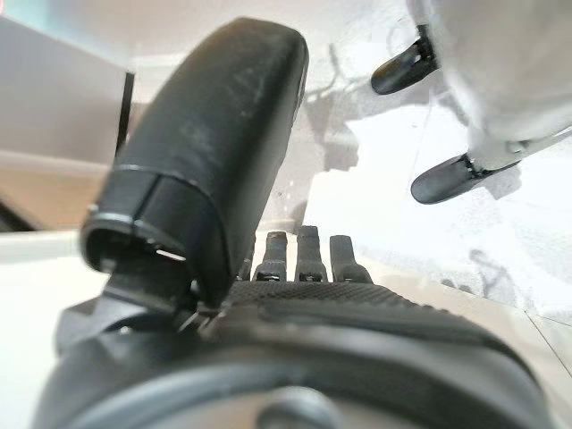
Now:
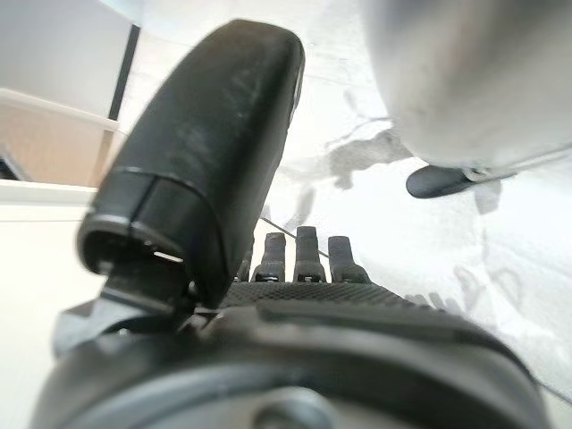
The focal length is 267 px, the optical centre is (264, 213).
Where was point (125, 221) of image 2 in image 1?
on the gripper
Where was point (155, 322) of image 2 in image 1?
on the gripper
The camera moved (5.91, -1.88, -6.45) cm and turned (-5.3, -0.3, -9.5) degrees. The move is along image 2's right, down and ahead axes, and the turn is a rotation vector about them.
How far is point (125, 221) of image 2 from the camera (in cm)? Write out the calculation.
Match in image 1: it moves with the camera, so can't triangulate
Estimated depth ~ 4.8 cm
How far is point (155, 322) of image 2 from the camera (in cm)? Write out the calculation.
Match in image 1: it moves with the camera, so can't triangulate
Estimated depth ~ 5.5 cm
